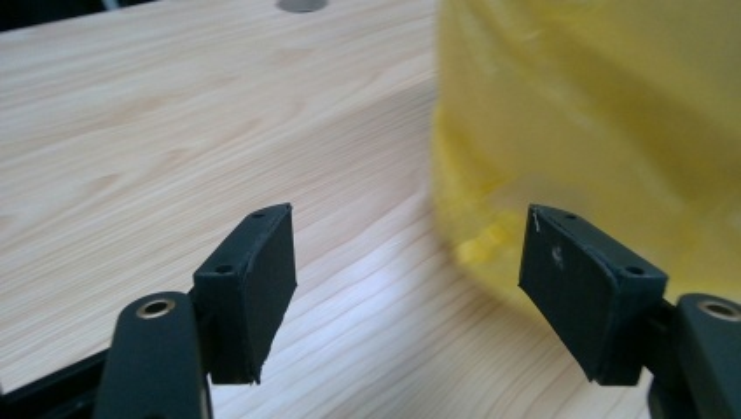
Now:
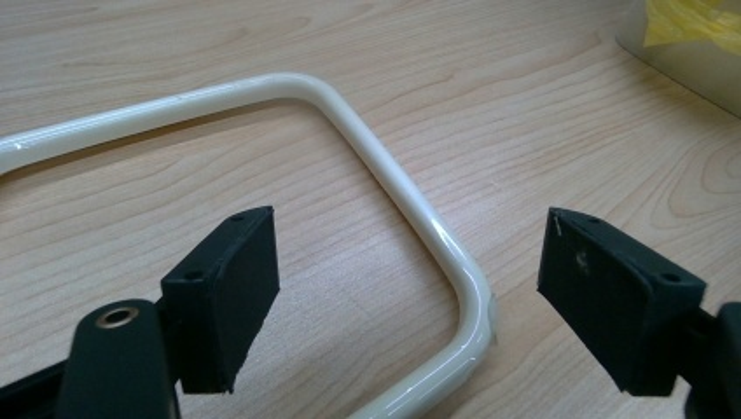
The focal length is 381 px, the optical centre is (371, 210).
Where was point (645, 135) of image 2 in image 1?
[435, 378]
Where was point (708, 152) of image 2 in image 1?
[526, 400]
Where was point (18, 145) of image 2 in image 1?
out of view
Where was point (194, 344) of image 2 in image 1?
on the gripper
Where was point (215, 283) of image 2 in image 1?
on the gripper
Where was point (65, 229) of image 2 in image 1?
out of view
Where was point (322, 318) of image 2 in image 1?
out of view
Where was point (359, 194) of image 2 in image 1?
out of view
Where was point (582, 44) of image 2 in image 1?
[390, 196]
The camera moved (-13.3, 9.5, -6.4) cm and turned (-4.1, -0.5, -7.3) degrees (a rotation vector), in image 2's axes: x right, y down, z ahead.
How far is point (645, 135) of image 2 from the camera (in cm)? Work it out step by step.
Same point in image 1: (435, 378)
Lens distortion: small
Without the rotation = (435, 378) rotated by (4.1, 0.5, 7.3) degrees = (417, 353)
Disparity in x = 417 - 645 = -228 px
Pixels from centre = 417 - 371 = 46 px
Depth = (focal length * move right - pixels from centre * move ahead) / disparity = (381 * (-13.3) - 46 * (-6.4)) / (-228) = (-5067.3 - (-294.4)) / (-228) = -4772.9 / (-228) = 20.9 cm
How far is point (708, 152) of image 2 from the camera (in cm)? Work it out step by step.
Same point in image 1: (526, 400)
Lens distortion: small
Without the rotation = (526, 400) rotated by (4.1, 0.5, 7.3) degrees = (502, 385)
Disparity in y = 385 - 152 = 233 px
Pixels from centre = 385 - 210 = 175 px
Depth = (focal length * move down - pixels from centre * move ahead) / disparity = (381 * 9.5 - 175 * (-6.4)) / 233 = (3619.5 - (-1120)) / 233 = 4739.5 / 233 = 20.3 cm
